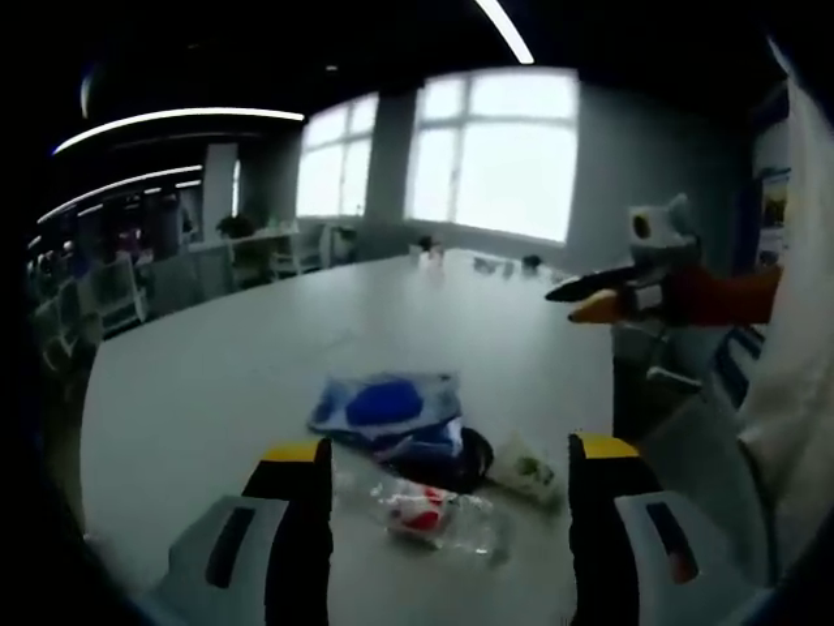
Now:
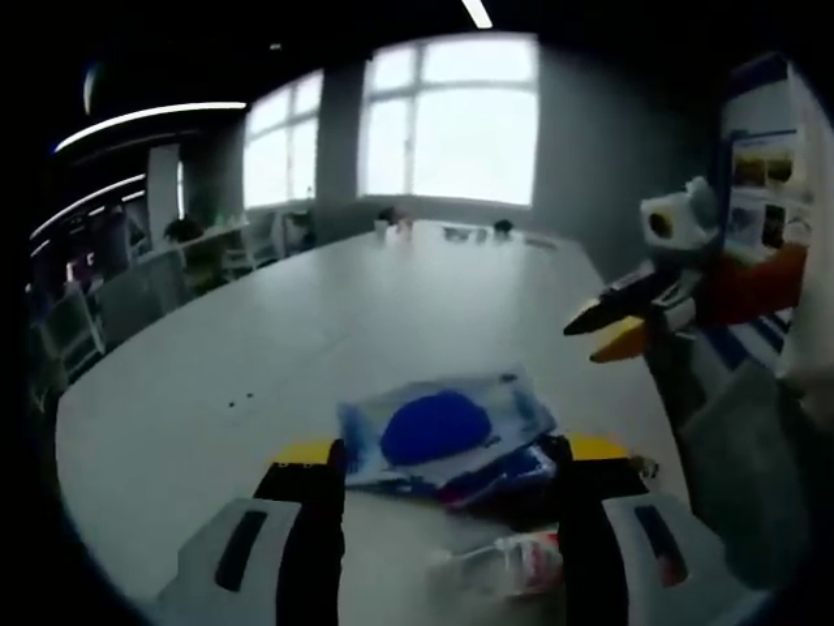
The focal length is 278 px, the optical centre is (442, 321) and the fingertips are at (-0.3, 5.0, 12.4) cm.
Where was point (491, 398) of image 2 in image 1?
[430, 390]
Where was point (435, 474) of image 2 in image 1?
[371, 432]
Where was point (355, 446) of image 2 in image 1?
[329, 407]
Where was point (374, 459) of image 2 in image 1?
[339, 418]
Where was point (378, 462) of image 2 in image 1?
[341, 420]
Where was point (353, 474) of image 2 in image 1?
[322, 424]
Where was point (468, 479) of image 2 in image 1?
[390, 438]
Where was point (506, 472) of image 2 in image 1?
[411, 436]
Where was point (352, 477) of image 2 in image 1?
[320, 426]
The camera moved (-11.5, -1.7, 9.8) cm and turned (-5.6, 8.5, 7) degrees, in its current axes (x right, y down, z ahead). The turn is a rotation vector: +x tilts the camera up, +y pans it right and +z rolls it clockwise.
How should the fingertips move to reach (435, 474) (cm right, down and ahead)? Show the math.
In image 1: (371, 432)
Lens distortion: too large to triangulate
Estimated depth ≈ 22.7 cm
Right of the camera ≈ -0.6 cm
Down from the camera ≈ 13.9 cm
Offset = (right, down, depth) - fingertips = (-0.6, 13.9, 22.7) - (-0.3, 5.0, 12.4) = (-0.3, 8.9, 10.3) cm
Between the fingers? no
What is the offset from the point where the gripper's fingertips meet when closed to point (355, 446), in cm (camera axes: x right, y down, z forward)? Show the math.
In image 1: (329, 407)
Lens distortion: too large to triangulate
Estimated depth ≈ 25.9 cm
Right of the camera ≈ -9.0 cm
Down from the camera ≈ 13.1 cm
Offset = (right, down, depth) - fingertips = (-9.0, 13.1, 25.9) - (-0.3, 5.0, 12.4) = (-8.7, 8.1, 13.5) cm
Between the fingers? no
